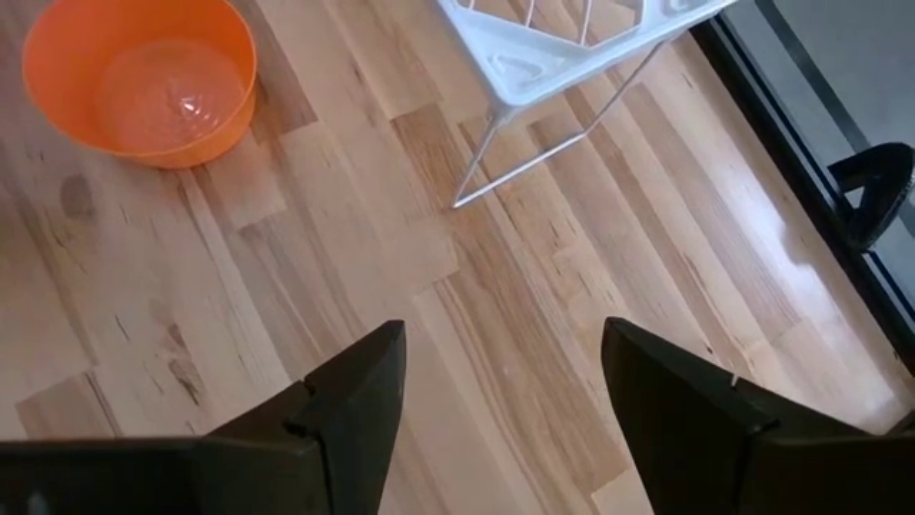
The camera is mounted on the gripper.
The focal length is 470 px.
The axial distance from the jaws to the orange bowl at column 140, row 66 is 231mm.
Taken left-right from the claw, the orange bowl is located 226mm left.
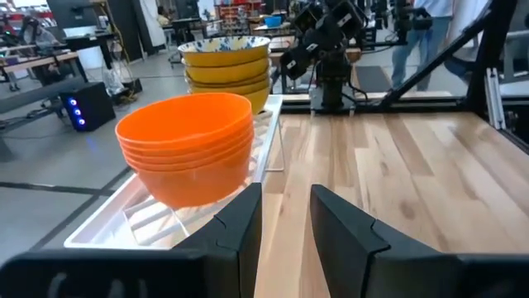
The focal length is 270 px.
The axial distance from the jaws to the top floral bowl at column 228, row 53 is 232mm.
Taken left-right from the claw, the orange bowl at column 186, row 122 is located 98mm left.
